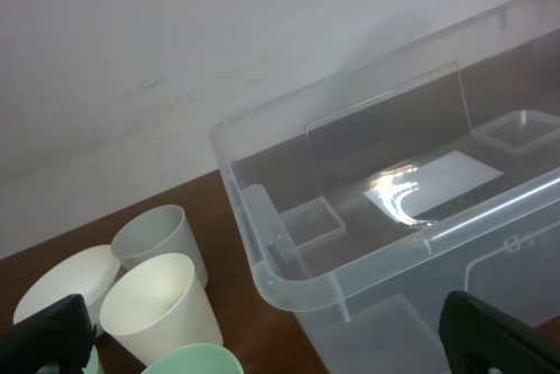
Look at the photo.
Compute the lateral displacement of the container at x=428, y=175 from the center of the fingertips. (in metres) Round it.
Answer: right: 0.18
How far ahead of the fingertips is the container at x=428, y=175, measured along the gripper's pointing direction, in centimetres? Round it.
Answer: 30
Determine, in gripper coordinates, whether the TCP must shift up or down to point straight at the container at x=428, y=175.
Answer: down
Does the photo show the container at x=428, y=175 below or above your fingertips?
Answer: above
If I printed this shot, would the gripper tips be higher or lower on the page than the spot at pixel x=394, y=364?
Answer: higher
